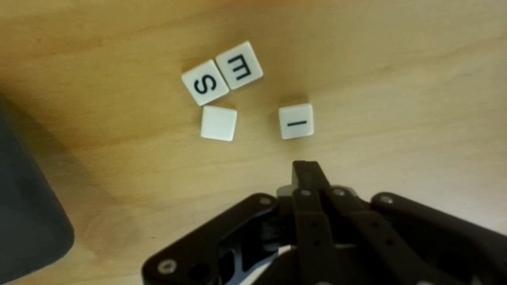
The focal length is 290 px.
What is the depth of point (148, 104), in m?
0.159
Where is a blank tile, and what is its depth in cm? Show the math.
Position in the image: (219, 117)
Endpoints: (202, 121), (235, 125)
Size in the image = sqrt((235 - 202)**2 + (125 - 121)**2) = 33 px
Actual size ~ 1.8 cm
Depth = focal length * actual size / size in the image = 290 * 1.8 / 33 = 15.8 cm
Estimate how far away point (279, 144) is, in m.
0.179
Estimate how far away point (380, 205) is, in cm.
11.7
